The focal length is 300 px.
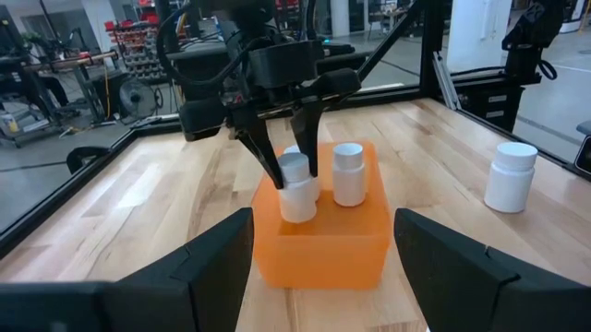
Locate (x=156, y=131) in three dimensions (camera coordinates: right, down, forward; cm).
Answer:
(-33.9, -9.0, 71.3)

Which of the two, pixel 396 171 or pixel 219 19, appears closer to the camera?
pixel 219 19

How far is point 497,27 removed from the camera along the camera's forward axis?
2.653 metres

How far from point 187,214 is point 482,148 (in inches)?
17.74

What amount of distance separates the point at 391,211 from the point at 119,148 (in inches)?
22.74

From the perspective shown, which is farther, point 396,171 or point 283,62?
point 396,171

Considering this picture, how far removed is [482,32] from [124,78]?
3.524m

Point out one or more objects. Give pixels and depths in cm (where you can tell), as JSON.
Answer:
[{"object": "basket", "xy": [319, 234]}, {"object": "white-capped pill bottle", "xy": [296, 191], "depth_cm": 31.7}]

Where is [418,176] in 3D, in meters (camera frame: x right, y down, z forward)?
(0.166, 0.011, 0.410)

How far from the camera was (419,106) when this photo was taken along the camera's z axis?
0.661 meters

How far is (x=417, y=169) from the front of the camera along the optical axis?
0.429 metres

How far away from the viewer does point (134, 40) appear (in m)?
2.995

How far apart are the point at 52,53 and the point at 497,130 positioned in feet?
13.140

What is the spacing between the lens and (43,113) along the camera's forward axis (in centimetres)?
323.9

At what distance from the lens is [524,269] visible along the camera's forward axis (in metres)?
0.062

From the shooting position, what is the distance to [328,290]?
0.893 feet

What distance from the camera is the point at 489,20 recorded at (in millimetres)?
2654

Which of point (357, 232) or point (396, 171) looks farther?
point (396, 171)
